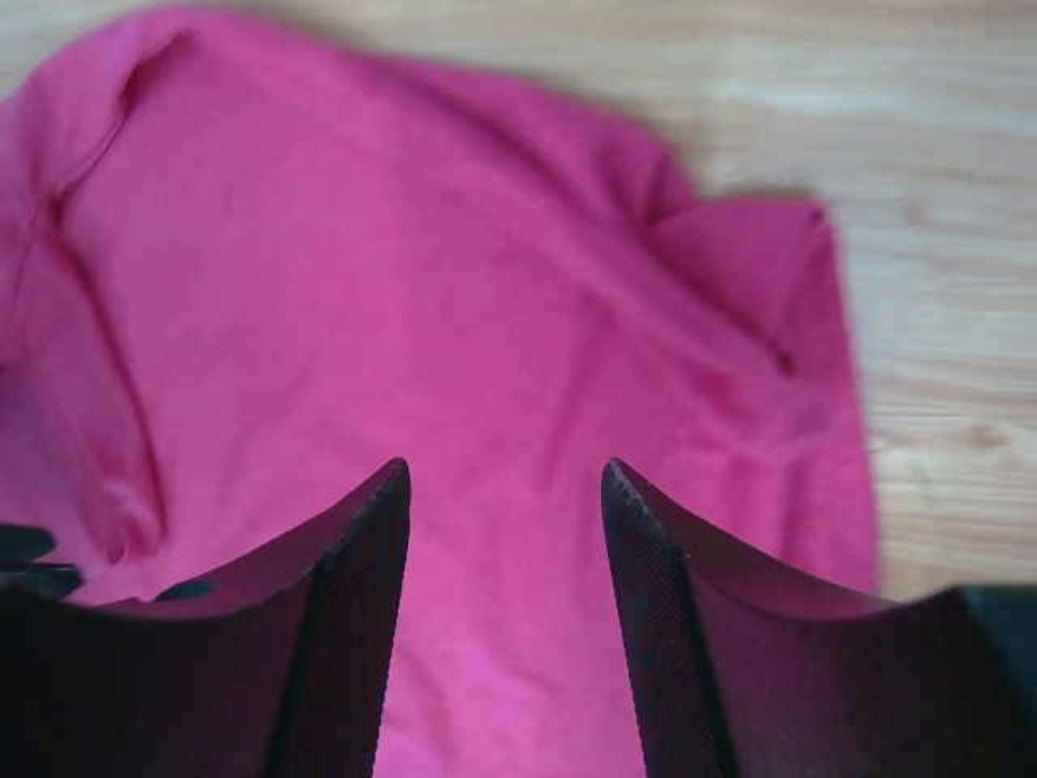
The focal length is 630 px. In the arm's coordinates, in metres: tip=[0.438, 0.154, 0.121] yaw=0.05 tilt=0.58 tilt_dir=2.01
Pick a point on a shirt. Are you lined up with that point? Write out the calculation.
Shirt: pixel (422, 324)
Spot straight below the gripper: (572, 356)
Offset right in the image ≈ -0.061 m
Offset up in the image ≈ 0.009 m
Image right, in the arm's axes = (cos(yaw), sin(yaw)) = (cos(0.05), sin(0.05)) = (0.999, 0.050)
Image up, in the arm's axes = (-sin(yaw), cos(yaw)) = (-0.050, 0.999)
Move = offset right * image right + offset up * image up = -0.061 * (0.999, 0.050) + 0.009 * (-0.050, 0.999) = (-0.061, 0.006) m
New position = tip + move = (0.438, 0.154) + (-0.061, 0.006) = (0.377, 0.160) m
Distance to move = sqrt((-0.061)^2 + 0.006^2) = 0.061 m
Lined up (within 0.02 m)? 0.061 >= 0.02, so no
